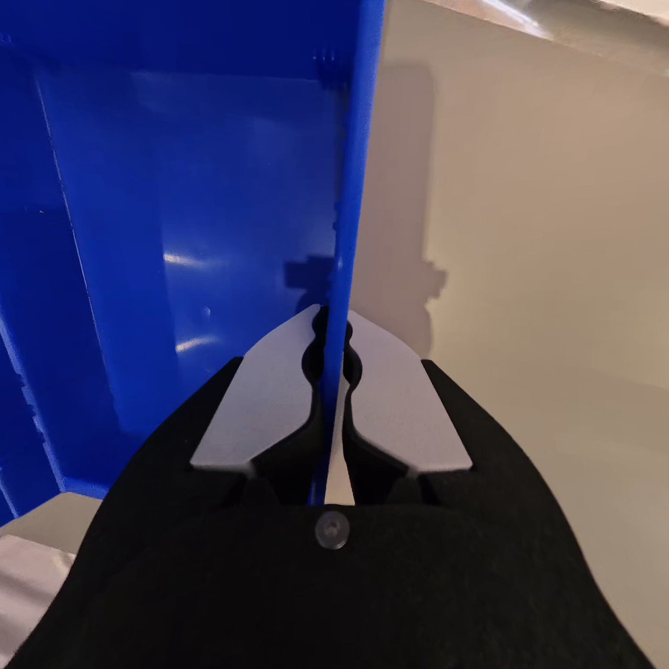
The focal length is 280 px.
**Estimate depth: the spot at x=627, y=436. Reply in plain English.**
The range from the camera to the spot at x=627, y=436 is 183 millimeters.

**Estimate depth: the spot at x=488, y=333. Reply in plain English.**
The range from the camera to the spot at x=488, y=333 is 173 millimeters.

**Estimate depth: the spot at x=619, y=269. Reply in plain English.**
The range from the camera to the spot at x=619, y=269 is 150 millimeters.

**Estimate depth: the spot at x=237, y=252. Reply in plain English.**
The range from the camera to the spot at x=237, y=252 is 173 millimeters.

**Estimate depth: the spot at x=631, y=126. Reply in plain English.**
The range from the camera to the spot at x=631, y=126 is 129 millimeters.

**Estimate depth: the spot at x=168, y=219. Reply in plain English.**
The range from the camera to the spot at x=168, y=219 is 172 millimeters.

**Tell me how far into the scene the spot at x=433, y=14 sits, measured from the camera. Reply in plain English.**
The distance between the lens and the spot at x=433, y=14 is 126 millimeters.

